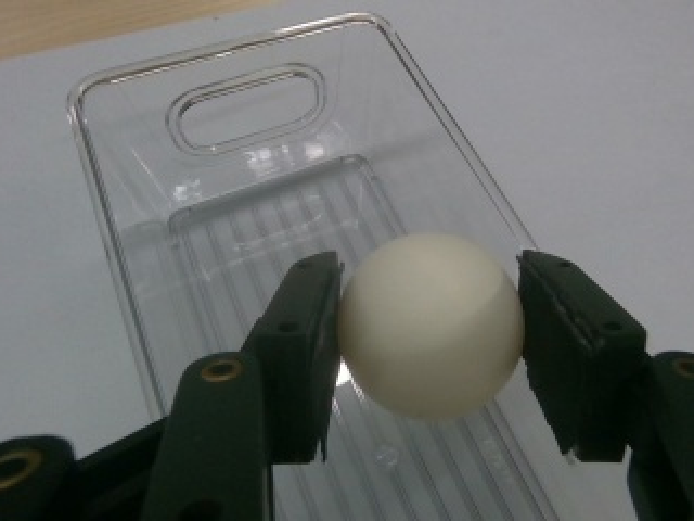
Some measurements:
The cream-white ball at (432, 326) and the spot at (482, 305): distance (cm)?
1.1 cm.
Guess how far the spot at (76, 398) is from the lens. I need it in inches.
6.9 in.
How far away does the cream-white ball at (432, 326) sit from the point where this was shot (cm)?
8.2 cm.
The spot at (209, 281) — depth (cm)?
19.3 cm.
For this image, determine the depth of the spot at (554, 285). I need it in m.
0.082 m.
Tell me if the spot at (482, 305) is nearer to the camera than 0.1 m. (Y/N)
Y.
